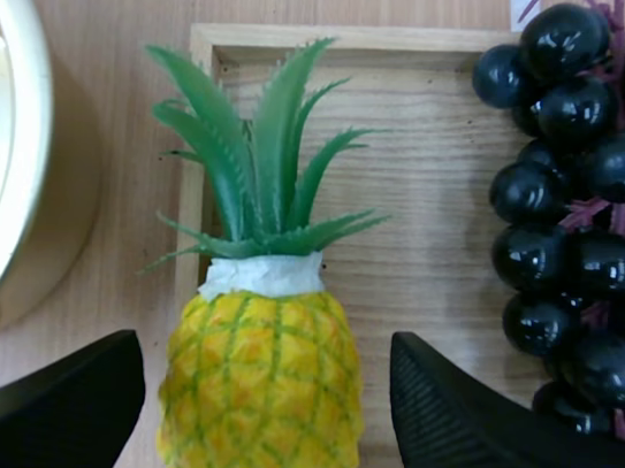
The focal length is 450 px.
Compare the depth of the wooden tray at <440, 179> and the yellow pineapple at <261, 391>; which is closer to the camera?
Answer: the yellow pineapple
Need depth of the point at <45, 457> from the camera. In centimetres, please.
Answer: 7.8 cm
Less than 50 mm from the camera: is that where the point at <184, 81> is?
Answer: no
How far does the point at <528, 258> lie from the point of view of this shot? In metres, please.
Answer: 0.129 m
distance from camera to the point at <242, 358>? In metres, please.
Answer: 0.110 m
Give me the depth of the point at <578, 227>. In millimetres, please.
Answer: 134 mm
